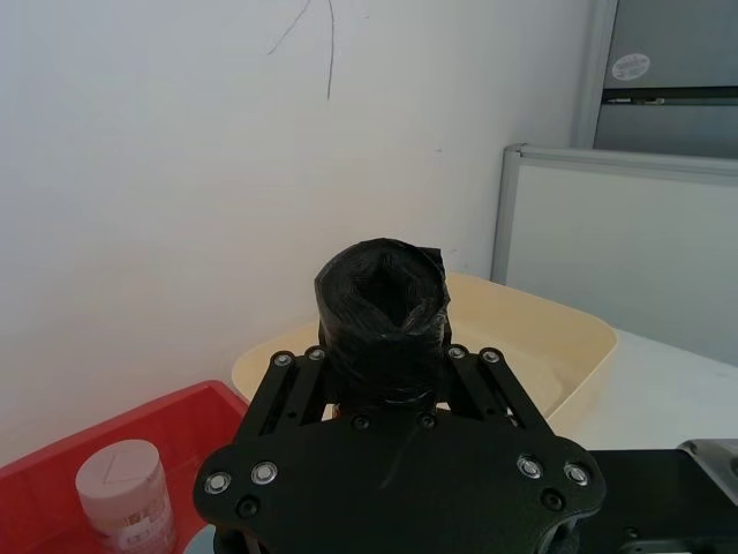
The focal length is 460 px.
Operator: Could you estimate how far the point at (424, 236) is from the camera? Give it in inches.
Robot: 26.9 inches
Operator: Could you estimate how far the point at (209, 214) is from the camera? Give it in inches.
Robot: 17.0 inches
Operator: Could you estimate how far the point at (55, 197) is from the camera? Give it in inches.
Robot: 13.3 inches
Operator: Could you estimate how far the point at (418, 42) is from the camera? Give it in inches.
Robot: 21.1 inches
Operator: Could you estimate how far the point at (506, 189) is from the camera? Give it in inches.
Robot: 31.2 inches
Operator: Could you estimate how far the point at (389, 161) is from the camera? Give it in inches.
Robot: 22.6 inches
Operator: Camera-to-point at (21, 82) range? Give it in inches.
Robot: 12.0 inches
